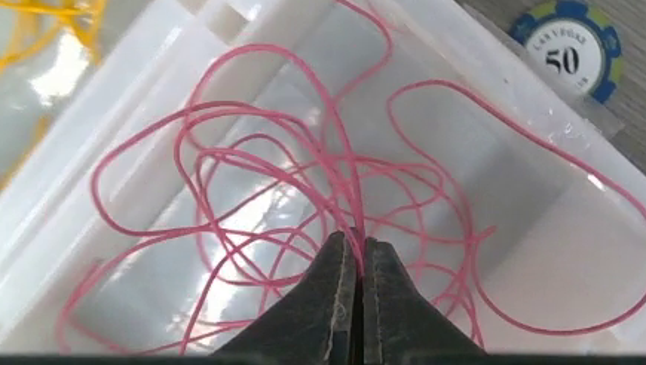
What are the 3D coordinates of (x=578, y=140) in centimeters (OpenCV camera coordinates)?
(5.5, -0.9, 13.5)

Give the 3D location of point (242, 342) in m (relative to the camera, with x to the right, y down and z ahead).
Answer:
(-0.010, 0.021, 0.086)

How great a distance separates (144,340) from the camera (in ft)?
0.76

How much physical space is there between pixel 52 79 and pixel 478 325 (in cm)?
16.1

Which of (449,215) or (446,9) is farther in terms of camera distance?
(449,215)

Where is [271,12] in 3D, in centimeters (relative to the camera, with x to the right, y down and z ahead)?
(-1.1, -3.6, 13.7)

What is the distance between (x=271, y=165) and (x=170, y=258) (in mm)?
49

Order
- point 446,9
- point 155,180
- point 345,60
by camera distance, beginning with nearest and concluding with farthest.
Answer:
point 446,9 → point 155,180 → point 345,60

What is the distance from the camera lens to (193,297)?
8.96 inches

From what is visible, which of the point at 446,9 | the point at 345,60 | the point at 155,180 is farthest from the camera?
the point at 345,60

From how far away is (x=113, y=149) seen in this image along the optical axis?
14.4cm

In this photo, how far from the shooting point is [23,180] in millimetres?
146

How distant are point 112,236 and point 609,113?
0.16 meters

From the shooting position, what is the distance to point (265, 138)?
0.21 meters

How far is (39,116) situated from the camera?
22.0cm

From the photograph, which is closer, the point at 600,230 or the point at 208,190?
the point at 600,230

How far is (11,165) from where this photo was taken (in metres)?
0.22

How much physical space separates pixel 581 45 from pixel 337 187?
0.306ft

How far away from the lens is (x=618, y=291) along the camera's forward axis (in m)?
0.14

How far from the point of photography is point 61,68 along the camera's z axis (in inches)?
8.56

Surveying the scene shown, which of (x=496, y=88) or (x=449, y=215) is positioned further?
(x=449, y=215)

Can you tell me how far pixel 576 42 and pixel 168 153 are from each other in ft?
0.44

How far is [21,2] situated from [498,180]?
0.547ft
